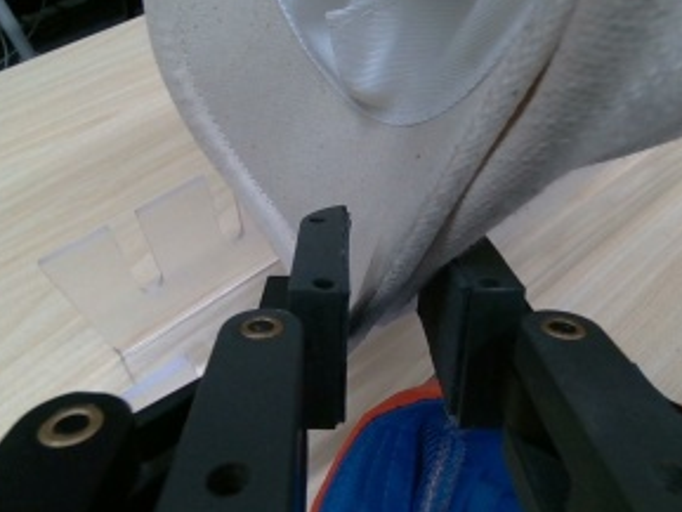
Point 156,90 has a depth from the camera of 346 millimetres.
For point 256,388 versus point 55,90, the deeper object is point 55,90.
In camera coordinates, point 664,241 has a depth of 241 millimetres.
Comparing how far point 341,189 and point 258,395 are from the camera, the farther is point 341,189.
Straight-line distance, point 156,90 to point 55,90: 75 millimetres.
